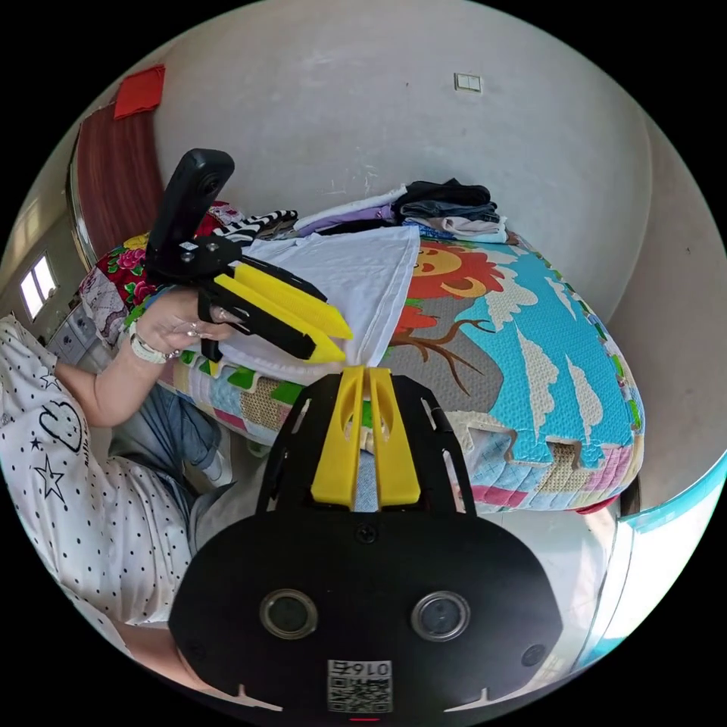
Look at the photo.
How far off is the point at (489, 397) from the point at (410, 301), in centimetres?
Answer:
~20.1 centimetres
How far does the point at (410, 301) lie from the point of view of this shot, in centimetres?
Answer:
~33.1 centimetres
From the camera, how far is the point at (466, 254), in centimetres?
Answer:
~48.2 centimetres
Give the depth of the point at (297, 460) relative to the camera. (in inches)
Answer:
~2.7 inches
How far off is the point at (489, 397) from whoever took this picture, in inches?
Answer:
~7.8 inches
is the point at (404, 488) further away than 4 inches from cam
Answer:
no
